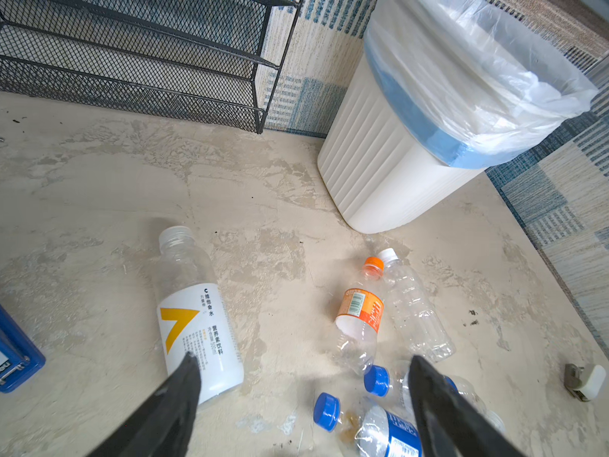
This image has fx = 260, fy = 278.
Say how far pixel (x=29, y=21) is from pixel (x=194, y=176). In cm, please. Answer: I get 25.8cm.
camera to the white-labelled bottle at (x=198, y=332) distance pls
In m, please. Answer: I'd say 0.245m.
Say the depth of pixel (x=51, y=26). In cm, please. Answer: 32.6cm, roughly.
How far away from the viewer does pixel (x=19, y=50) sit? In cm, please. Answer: 33.2cm.
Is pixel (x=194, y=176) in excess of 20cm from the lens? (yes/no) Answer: Yes.
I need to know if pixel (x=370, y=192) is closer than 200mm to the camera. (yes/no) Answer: No.
